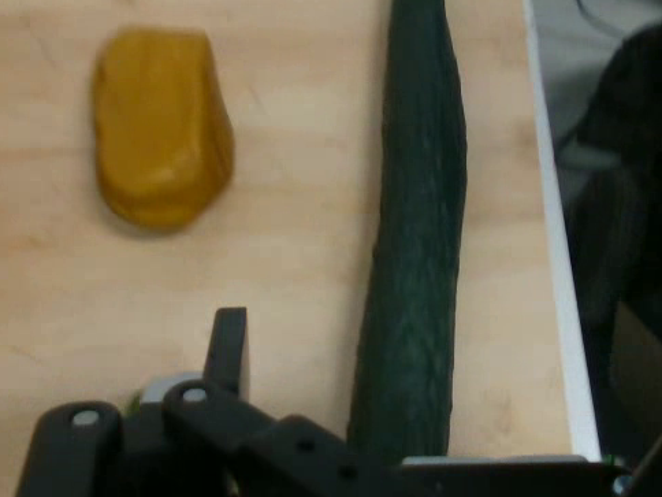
The surface at [402, 366] is how far from the surface at [472, 251]?

The distance is about 7.7cm.

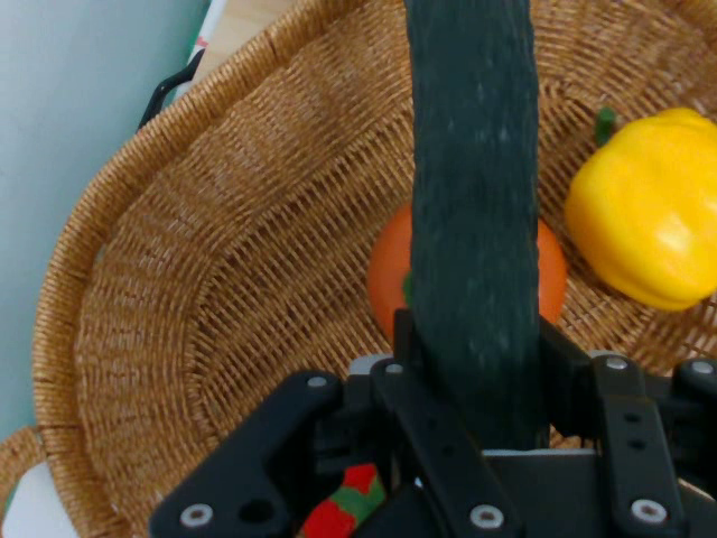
The surface at [111, 507] is how far from the surface at [270, 509]?

The distance is about 22.5cm.

